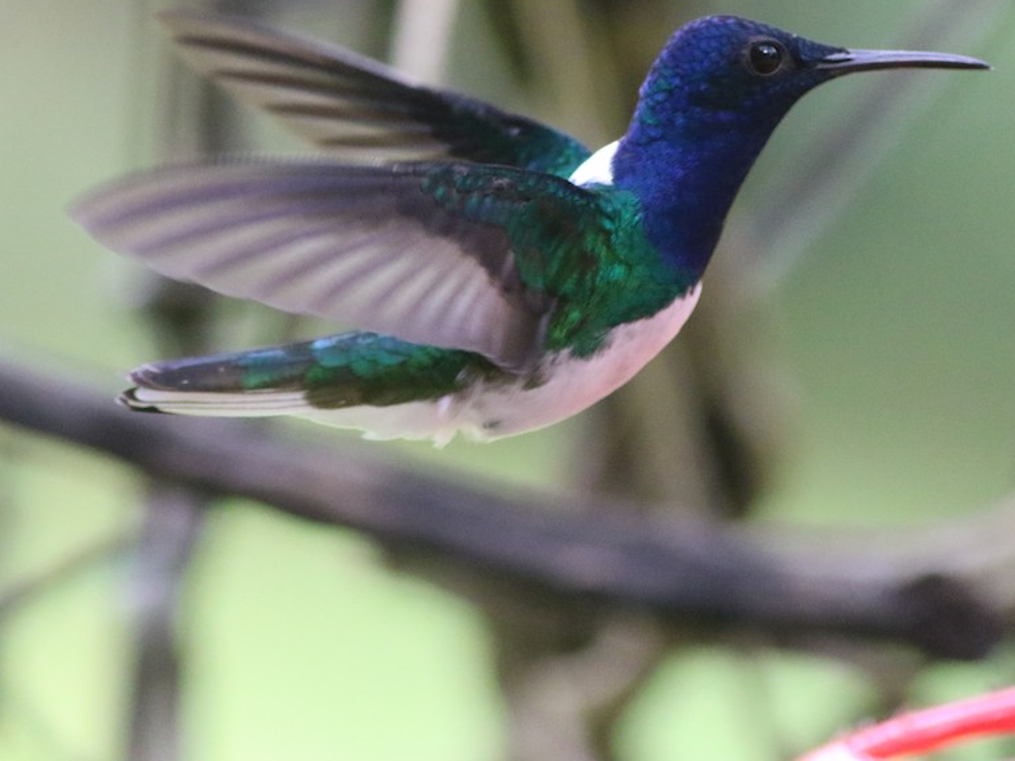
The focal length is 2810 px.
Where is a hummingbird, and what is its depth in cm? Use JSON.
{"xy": [453, 226], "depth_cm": 32.1}
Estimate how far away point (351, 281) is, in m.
0.312
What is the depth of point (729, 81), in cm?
31.6
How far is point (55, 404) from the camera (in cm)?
42.5
